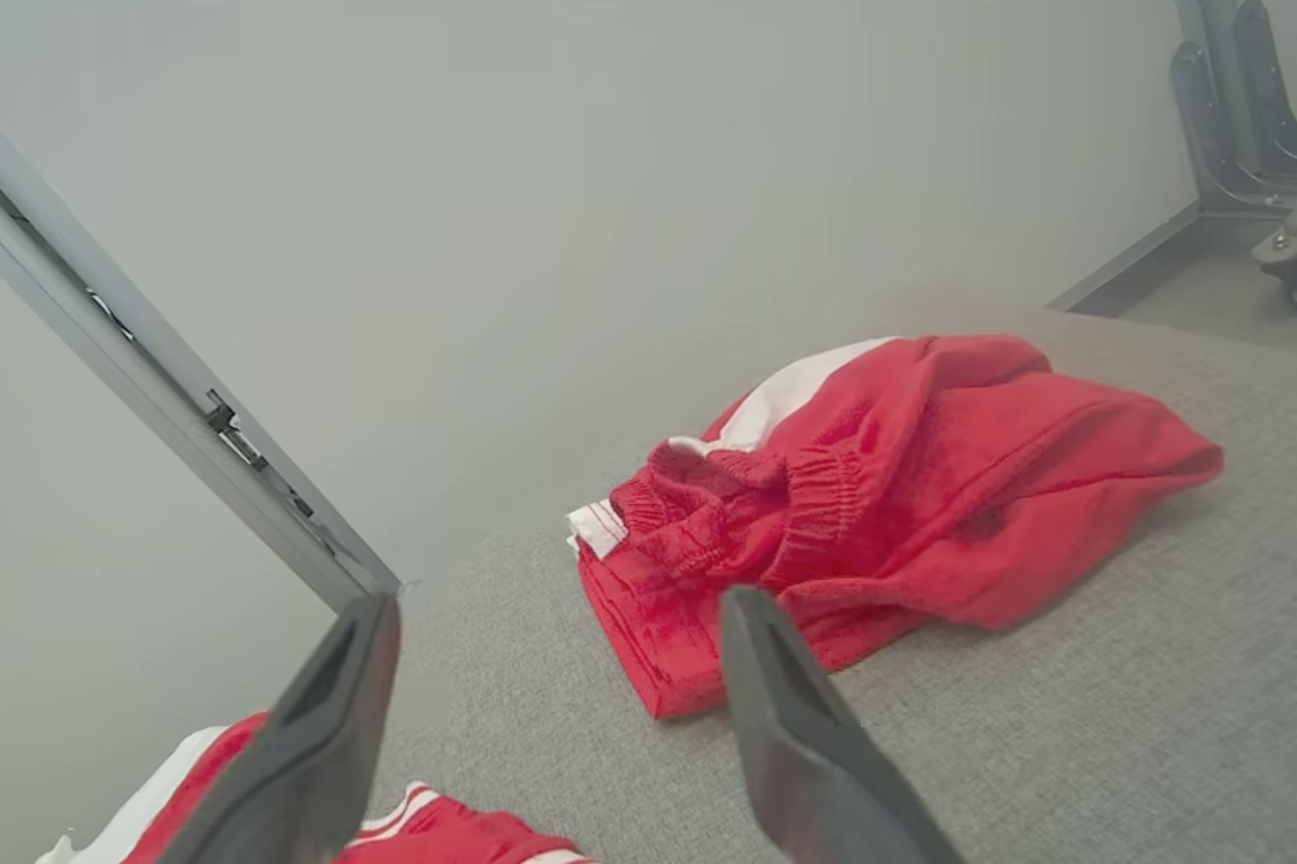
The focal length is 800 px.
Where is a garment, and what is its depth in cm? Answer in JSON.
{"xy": [927, 475], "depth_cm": 23.0}
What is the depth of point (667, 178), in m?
0.71
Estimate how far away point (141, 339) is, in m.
0.68
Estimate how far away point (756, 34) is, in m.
0.68
